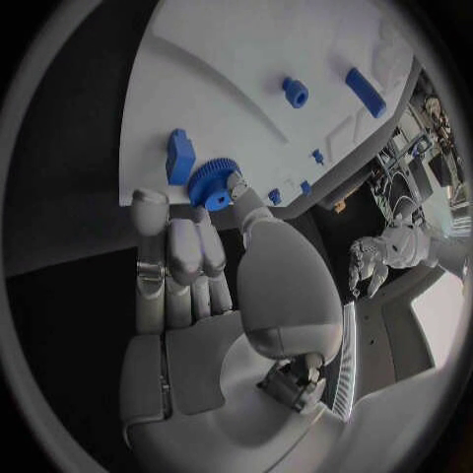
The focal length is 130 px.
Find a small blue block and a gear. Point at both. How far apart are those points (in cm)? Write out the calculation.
Small blue block: pixel (180, 157), depth ~ 6.5 cm
Gear: pixel (208, 183), depth ~ 12.0 cm
Gap across the image ~ 0.7 cm
Depth gap = 12.0 - 6.5 = 5.5 cm
Straight-line distance = sqrt(gap across the image**2 + depth gap**2) = sqrt(0.7**2 + 5.5**2) = 5.5 cm
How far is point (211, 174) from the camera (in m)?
0.113
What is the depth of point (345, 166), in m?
0.315
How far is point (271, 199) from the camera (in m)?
0.236
